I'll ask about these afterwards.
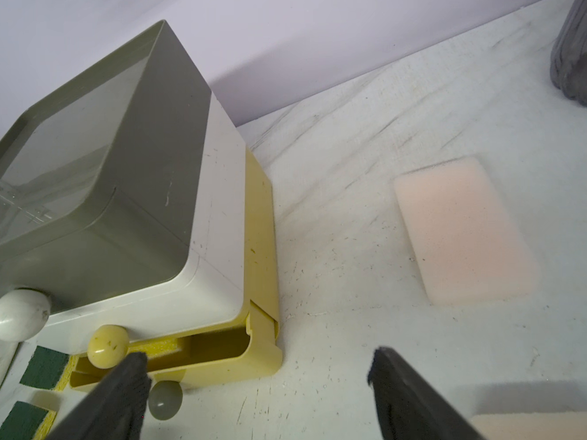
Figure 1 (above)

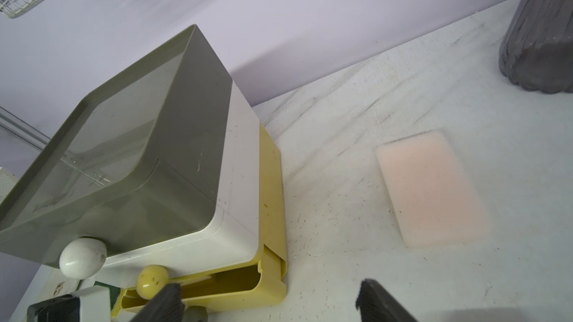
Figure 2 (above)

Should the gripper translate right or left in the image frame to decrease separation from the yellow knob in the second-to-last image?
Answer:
left
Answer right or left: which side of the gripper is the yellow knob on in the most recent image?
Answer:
left
